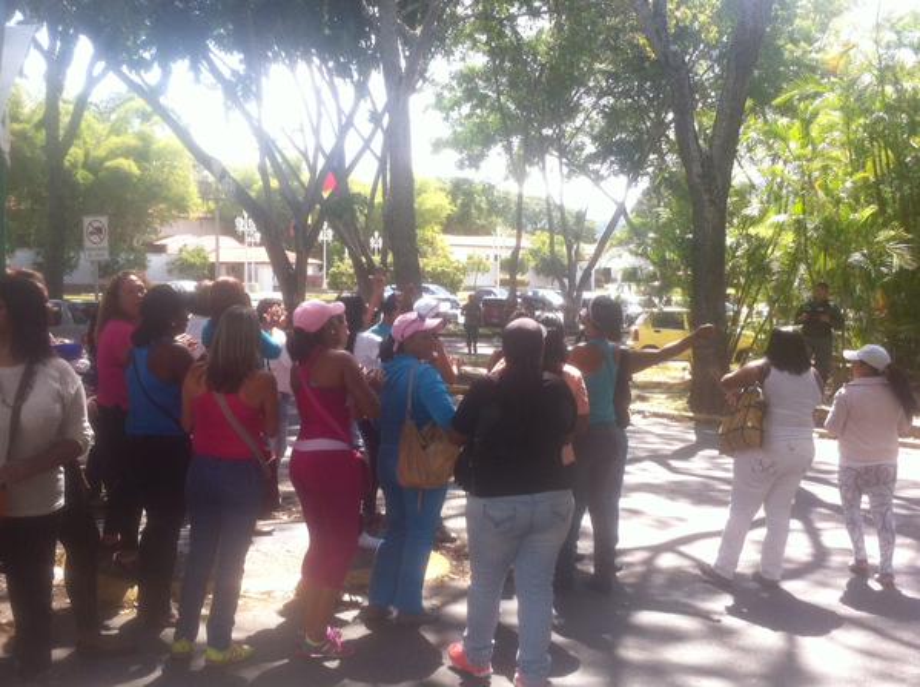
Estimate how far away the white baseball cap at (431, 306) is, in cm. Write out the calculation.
Edge pixels: (415, 302), (448, 313)
Real size ≈ 19.0 cm
Size in the image = √((448 - 415)² + (313 - 302)²) = 35 px
Focal length ≈ 1110 px
Depth = focal length × real size / size in the image = 1110 × 19.0 / 35 = 602.6 cm
